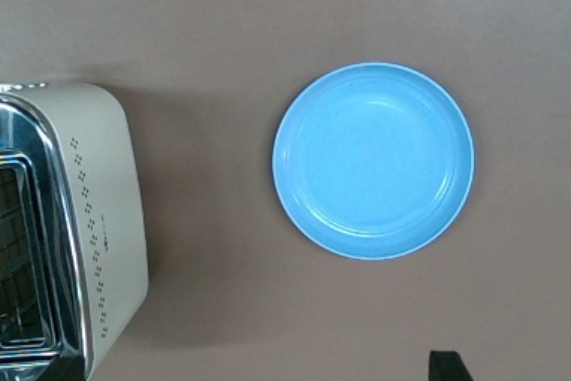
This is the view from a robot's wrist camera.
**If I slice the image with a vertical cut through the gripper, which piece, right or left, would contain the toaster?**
Left

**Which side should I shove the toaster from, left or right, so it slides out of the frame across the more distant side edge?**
Left

